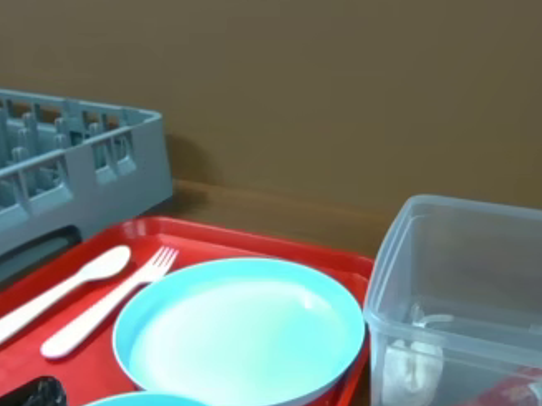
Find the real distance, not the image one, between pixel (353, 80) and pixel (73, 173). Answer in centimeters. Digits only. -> 30.5
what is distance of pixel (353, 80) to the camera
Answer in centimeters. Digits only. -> 59.0
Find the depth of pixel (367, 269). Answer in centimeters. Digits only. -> 48.8
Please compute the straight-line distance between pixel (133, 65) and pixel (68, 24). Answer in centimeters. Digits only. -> 10.4
